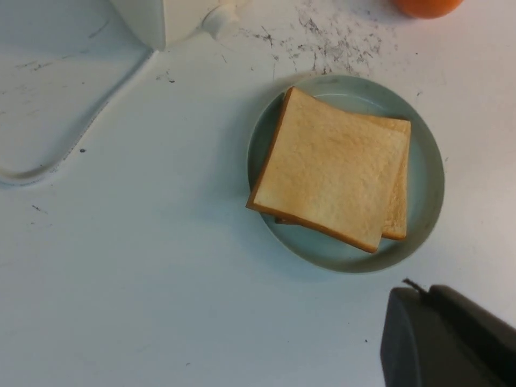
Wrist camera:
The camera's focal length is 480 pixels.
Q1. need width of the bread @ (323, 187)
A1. 0.110 m

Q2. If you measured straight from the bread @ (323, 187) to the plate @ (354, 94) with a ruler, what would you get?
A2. 0.115 m

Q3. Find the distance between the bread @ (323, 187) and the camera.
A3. 0.409 m

